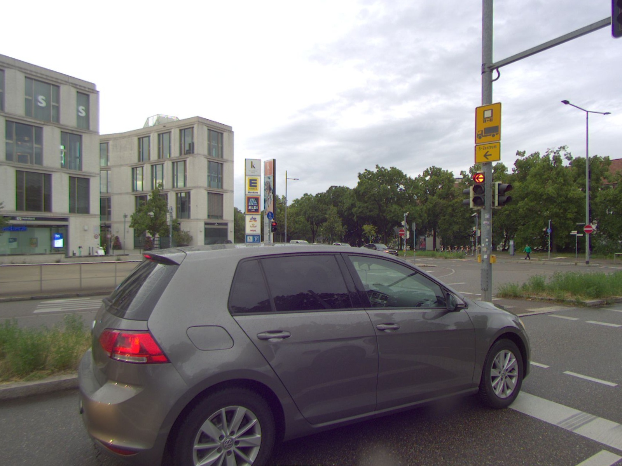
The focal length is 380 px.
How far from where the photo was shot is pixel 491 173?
54240 millimetres

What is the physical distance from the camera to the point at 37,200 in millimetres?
37286

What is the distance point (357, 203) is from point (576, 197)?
93.2ft

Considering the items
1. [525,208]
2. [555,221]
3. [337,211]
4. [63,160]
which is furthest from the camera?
[337,211]

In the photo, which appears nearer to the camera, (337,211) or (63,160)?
(63,160)

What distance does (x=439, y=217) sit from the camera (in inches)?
2245

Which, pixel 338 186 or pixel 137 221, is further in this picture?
pixel 338 186

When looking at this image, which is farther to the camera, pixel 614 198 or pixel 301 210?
pixel 301 210

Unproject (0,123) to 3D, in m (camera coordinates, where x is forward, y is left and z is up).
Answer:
(31.04, 25.75, 8.74)

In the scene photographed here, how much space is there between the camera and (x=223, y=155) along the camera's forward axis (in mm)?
51657

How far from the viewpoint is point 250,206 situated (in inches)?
1542

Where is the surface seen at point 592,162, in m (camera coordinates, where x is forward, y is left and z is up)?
(51.44, -36.91, 8.85)

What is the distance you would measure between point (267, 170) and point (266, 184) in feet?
4.78

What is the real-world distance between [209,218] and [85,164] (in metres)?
16.2

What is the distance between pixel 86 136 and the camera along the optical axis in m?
36.7

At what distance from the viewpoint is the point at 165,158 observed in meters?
50.3

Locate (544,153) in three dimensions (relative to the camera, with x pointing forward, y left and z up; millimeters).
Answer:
(49751, -29662, 9787)

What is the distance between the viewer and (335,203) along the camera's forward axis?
244 ft

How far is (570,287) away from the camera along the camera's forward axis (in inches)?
427

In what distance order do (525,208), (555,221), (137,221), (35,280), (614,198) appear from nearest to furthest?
(35,280)
(137,221)
(614,198)
(555,221)
(525,208)

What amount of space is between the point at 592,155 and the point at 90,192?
60.7m

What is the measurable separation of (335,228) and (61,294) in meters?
47.9

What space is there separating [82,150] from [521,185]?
52597 mm
